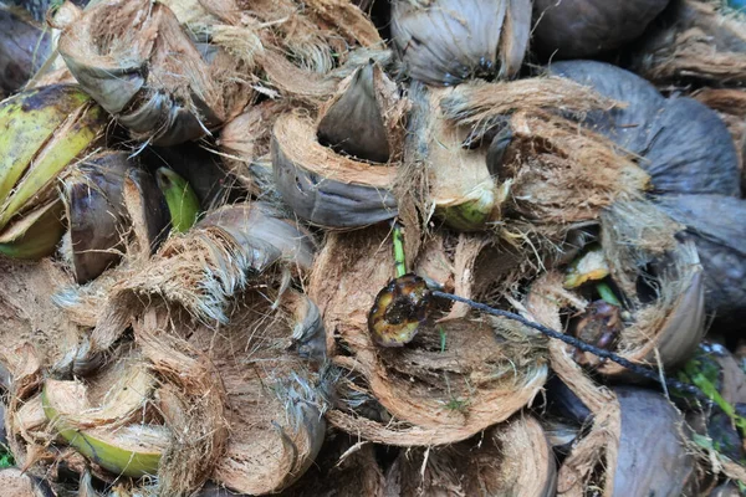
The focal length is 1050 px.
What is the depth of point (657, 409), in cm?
85.4
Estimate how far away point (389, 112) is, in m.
0.89
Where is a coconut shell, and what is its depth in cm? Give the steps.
Pixel: (420, 365)
Opposite edges: (311, 276), (505, 418)
Size in the image = √((505 - 311)² + (418 - 276)²) = 240 px
Real size ≈ 20.4 cm
Distance from the camera = focal length · real size / size in the image = 1050 · 20.4 / 240 = 89.2 cm
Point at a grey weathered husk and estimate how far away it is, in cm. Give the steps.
Pixel: (662, 131)
Opposite edges: (552, 63), (739, 188)
Size in the image = √((739 - 552)² + (188 - 63)²) = 225 px
Real size ≈ 19.7 cm
Distance from the camera = focal length · real size / size in the image = 1050 · 19.7 / 225 = 91.9 cm
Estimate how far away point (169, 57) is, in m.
0.95
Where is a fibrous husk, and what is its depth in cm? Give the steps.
Pixel: (193, 272)
Opposite edges: (76, 319), (297, 227)
Size in the image = √((297 - 76)² + (319 - 227)²) = 239 px
Real size ≈ 20.0 cm
Distance from the camera = focal length · real size / size in the image = 1050 · 20.0 / 239 = 87.9 cm
